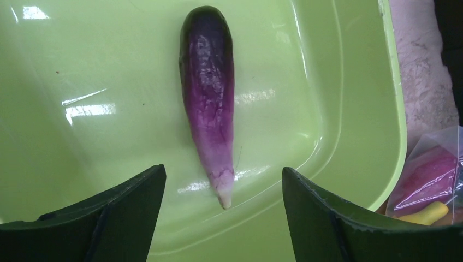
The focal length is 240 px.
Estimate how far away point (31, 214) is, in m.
0.134
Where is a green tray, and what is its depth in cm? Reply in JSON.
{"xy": [94, 123], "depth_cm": 19.3}
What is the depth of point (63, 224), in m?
0.062
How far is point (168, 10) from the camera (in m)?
0.199
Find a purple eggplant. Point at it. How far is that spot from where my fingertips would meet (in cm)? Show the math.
Where the fingertips would meet: pixel (222, 171), depth ≈ 14.8 cm
Purple eggplant: pixel (206, 65), depth ≈ 17.6 cm
Forward = object depth − fingertip depth = 17.6 − 14.8 = 2.8 cm
Right of the fingertips ≈ -1.4 cm
Down from the fingertips ≈ -7.4 cm
Distance = √(forward² + right² + down²) = √(2.8² + (-1.4)² + (-7.4)²) = 8.0 cm
